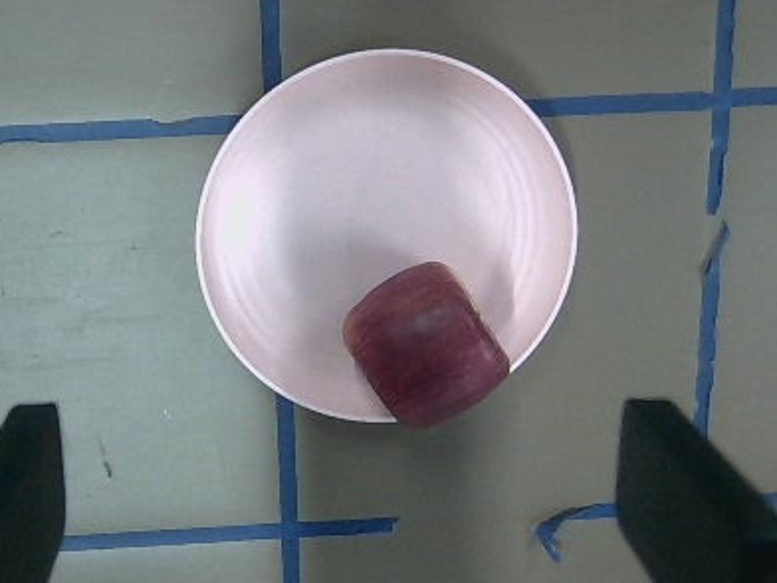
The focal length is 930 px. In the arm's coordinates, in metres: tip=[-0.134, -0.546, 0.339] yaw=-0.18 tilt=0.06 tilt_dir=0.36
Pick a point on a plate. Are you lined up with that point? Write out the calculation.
Plate: at (389, 161)
Going straight down, the gripper lands at: (277, 162)
Offset right in the image ≈ 0.059 m
Offset up in the image ≈ -0.001 m
Image right, in the arm's axes = (cos(yaw), sin(yaw)) = (cos(-0.18), sin(-0.18)) = (0.984, -0.179)
Image up, in the arm's axes = (-sin(yaw), cos(yaw)) = (0.179, 0.984)
Move = offset right · image right + offset up · image up = 0.059 · (0.984, -0.179) + (-0.001) · (0.179, 0.984) = (0.058, -0.012) m
New position = tip + move = (-0.134, -0.546) + (0.058, -0.012) = (-0.076, -0.558) m
Length of the move = √(0.058² + (-0.012)²) = 0.059 m
Lined up (within 0.02 m)? 0.059 ≥ 0.02, so no
